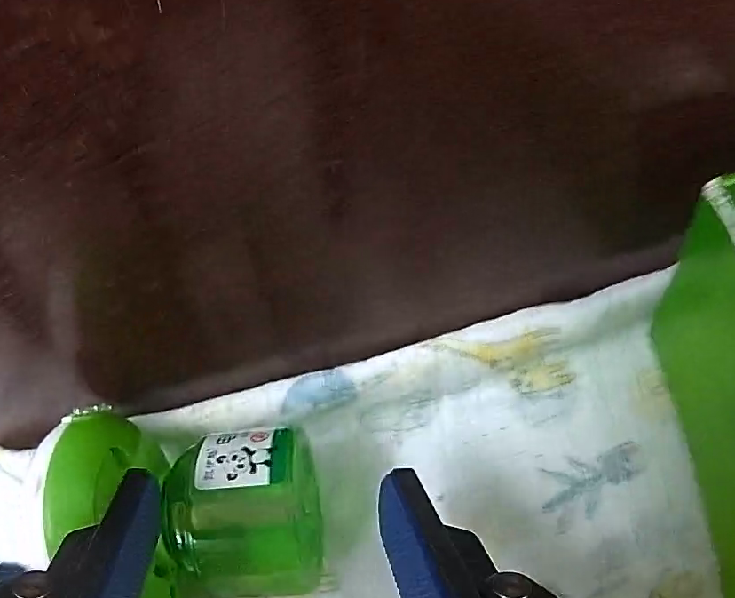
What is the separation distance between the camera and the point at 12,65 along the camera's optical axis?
60 mm

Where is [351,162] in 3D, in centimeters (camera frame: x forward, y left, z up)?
(9.1, 0.2, 2.3)

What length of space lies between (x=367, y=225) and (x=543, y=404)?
8.9 cm

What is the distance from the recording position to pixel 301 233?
0.103 m

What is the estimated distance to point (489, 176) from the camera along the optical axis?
0.100 metres

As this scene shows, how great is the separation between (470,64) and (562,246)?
6.0 centimetres

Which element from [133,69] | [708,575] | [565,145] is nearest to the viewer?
[133,69]

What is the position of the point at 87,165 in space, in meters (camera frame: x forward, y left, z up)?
(0.078, 0.044, 0.023)

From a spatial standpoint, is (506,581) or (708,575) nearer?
(506,581)

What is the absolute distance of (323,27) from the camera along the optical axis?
0.227 feet

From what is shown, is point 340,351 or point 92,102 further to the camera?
point 340,351

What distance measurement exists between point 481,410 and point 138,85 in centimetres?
13.1

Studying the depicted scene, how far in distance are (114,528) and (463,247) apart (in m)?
0.090

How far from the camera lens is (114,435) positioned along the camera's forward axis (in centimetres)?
13.0

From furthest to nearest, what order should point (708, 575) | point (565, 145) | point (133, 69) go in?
point (708, 575) > point (565, 145) > point (133, 69)

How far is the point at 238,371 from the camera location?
144 mm

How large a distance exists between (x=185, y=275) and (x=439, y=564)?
2.90 inches

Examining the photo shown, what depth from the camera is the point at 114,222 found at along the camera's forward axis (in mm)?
90

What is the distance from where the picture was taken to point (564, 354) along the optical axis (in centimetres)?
15.5

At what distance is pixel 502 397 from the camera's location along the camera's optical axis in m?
0.160

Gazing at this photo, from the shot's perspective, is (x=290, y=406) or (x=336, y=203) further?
(x=290, y=406)

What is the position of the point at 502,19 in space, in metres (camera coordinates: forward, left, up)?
(0.072, -0.021, 0.041)

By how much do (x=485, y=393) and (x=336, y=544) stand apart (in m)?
0.063
